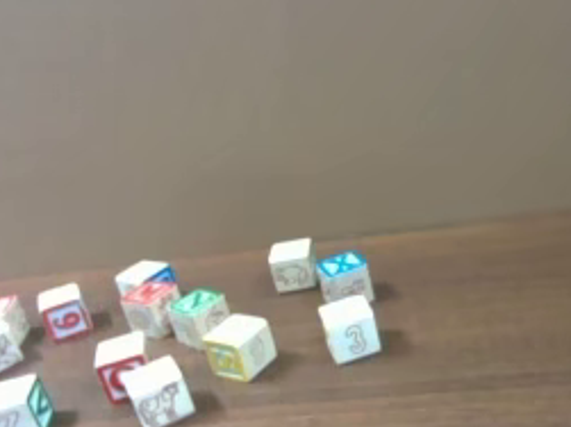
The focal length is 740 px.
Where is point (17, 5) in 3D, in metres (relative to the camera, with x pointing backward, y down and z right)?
(-0.646, -0.163, -0.203)

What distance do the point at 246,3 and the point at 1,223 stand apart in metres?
0.31

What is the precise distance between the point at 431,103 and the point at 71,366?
0.33 metres

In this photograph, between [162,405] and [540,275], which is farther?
[540,275]

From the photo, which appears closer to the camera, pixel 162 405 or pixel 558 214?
pixel 162 405

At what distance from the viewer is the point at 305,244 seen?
0.58m

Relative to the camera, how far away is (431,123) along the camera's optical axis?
0.60 metres

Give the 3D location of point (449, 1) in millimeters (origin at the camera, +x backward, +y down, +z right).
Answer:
(-560, -164, 126)

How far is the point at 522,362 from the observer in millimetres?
423

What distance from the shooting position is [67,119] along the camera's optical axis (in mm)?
678

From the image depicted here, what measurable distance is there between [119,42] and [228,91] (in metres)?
0.09

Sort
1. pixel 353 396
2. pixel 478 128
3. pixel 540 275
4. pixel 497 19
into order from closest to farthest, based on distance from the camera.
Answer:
pixel 353 396
pixel 540 275
pixel 497 19
pixel 478 128

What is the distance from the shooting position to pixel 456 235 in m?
0.61

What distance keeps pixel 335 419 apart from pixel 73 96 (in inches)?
14.98

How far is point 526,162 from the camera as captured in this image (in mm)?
595

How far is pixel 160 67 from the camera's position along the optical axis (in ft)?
2.10

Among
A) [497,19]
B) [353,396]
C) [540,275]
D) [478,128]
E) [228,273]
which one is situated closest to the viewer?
[353,396]

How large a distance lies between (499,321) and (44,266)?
45.0 cm

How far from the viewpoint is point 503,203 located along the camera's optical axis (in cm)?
61.3

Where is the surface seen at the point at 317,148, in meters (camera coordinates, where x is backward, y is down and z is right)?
(-0.635, -0.055, 0.030)

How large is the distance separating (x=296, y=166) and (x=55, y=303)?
213mm

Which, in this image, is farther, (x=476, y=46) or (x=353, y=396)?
(x=476, y=46)

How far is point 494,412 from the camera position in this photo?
38.8 cm
